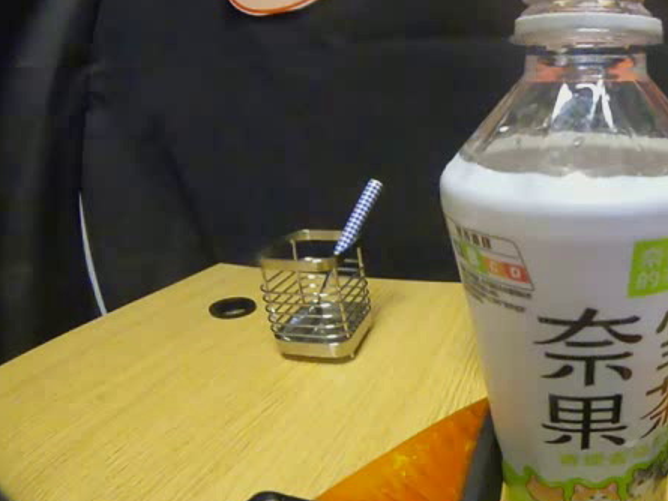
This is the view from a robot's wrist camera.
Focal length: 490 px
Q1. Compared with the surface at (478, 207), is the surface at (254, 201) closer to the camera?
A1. no

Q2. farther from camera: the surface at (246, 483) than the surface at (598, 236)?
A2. yes

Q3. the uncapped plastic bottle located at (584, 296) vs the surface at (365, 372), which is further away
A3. surface at (365, 372)

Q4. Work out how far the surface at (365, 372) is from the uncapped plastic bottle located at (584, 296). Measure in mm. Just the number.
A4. 304

